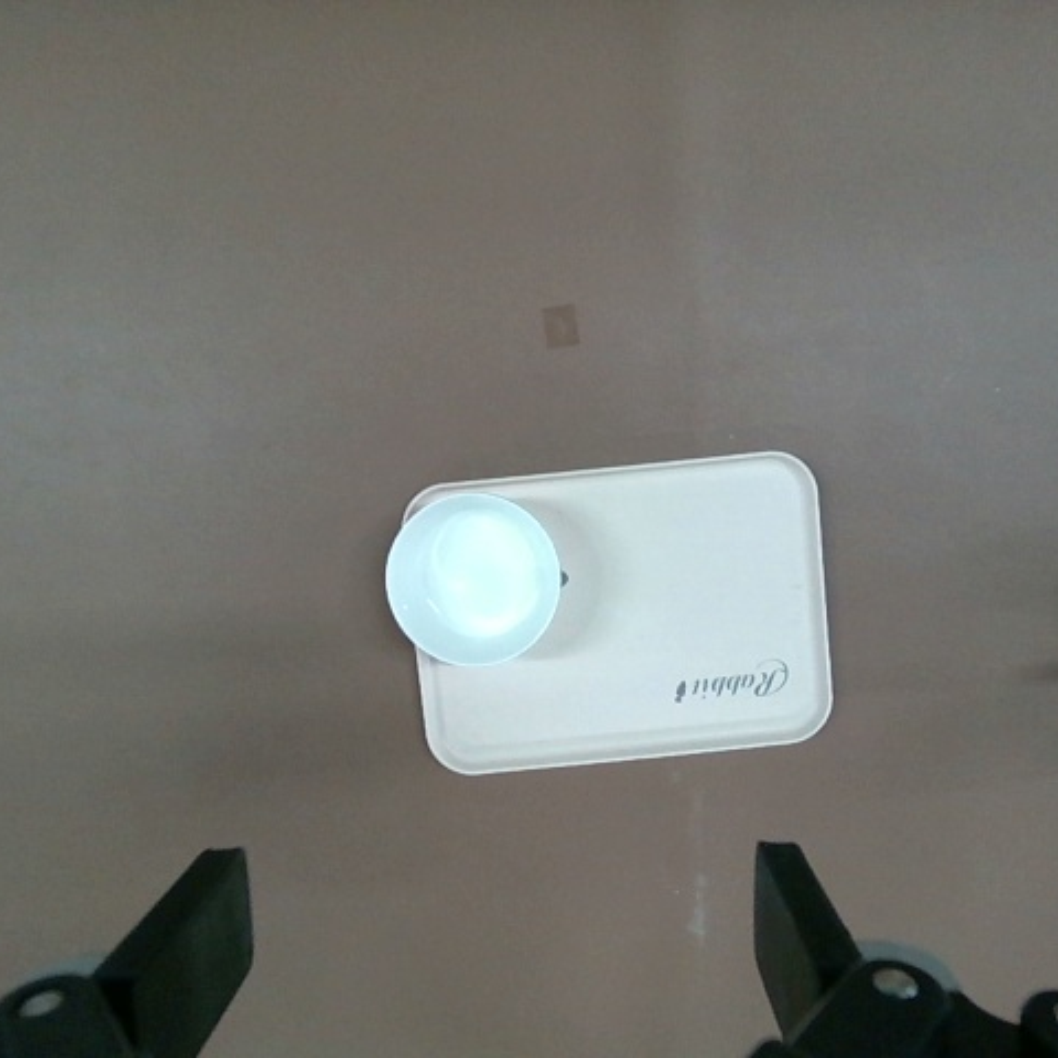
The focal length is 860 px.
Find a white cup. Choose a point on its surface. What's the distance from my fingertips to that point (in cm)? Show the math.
Where the fingertips would meet: pixel (506, 861), depth ≈ 16.4 cm
White cup: pixel (472, 560), depth ≈ 61.5 cm
Ahead = object depth - fingertip depth = 61.5 - 16.4 = 45.1 cm
Right of the fingertips ≈ -5.2 cm
Down from the fingertips ≈ -4.6 cm
Distance = √(ahead² + right² + down²) = √(45.1² + (-5.2)² + (-4.6)²) = 45.6 cm
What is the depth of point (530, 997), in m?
0.663
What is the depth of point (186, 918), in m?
0.125
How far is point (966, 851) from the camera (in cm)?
65.5
